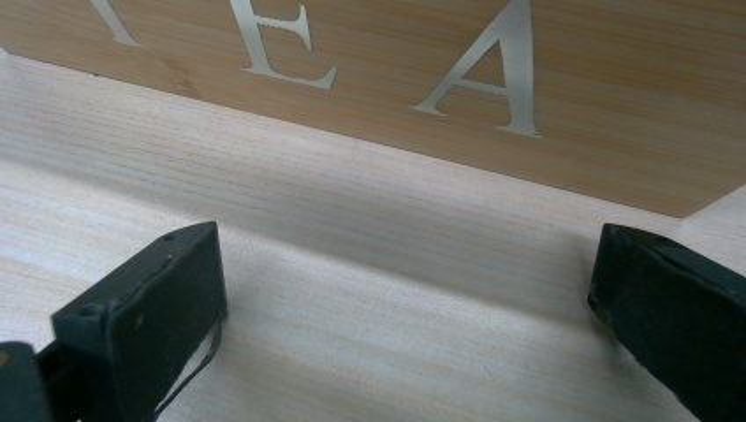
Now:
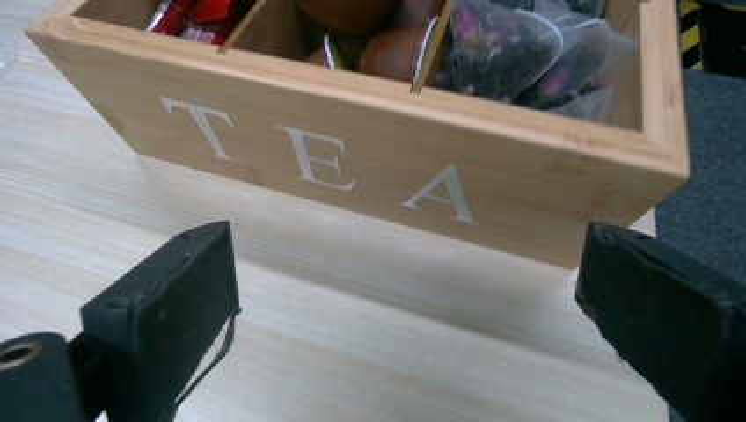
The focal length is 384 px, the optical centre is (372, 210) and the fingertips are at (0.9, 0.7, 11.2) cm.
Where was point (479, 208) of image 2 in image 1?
[553, 102]
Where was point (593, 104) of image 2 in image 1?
out of view
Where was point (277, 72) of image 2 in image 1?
out of view
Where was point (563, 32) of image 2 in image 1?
out of view
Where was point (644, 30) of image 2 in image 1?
out of view
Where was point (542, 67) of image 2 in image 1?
out of view
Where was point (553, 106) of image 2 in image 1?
out of view
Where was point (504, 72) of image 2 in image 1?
out of view
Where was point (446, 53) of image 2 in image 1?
out of view
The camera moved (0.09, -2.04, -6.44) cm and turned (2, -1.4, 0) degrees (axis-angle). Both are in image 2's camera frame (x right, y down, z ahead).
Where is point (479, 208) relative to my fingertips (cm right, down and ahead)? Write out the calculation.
Same point in image 1: (553, 102)
Lens distortion: small
Without the rotation = (553, 102) rotated by (-2, 1.4, 0) degrees = (563, 115)
Shift in y = 115 - 208 = -93 px
Pixels from centre = 115 - 210 = -95 px
Depth = (focal length * move down - pixels from centre * move ahead) / shift = (384 * (-2.04) - (-95) * (-6.44)) / (-93) = (-783.36 - 611.8) / (-93) = -1395.16 / (-93) = 15.0 cm
Right of the camera = (x - centre x) * depth / focal length = (479 - 372) * 15.0 / 384 = 4.2 cm
Down from the camera = (y - centre y) * depth / focal length = (208 - 210) * 15.0 / 384 = -0.1 cm
Offset = (right, down, depth) - fingertips = (4.2, -0.1, 15.0) - (0.9, 0.7, 11.2) = (3.3, -0.8, 3.8) cm
Between the fingers? no
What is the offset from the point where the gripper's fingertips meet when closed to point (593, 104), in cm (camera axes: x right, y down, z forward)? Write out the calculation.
Same point in image 1: out of view, so can't triangulate
Depth: about 13.9 cm
Right of the camera = (x - centre x) * depth / focal length = (593 - 372) * 13.9 / 384 = 8.0 cm
Down from the camera = (y - centre y) * depth / focal length = (104 - 210) * 13.9 / 384 = -3.8 cm
Offset = (right, down, depth) - fingertips = (8.0, -3.8, 13.9) - (0.9, 0.7, 11.2) = (7.1, -4.5, 2.7) cm
Between the fingers? no
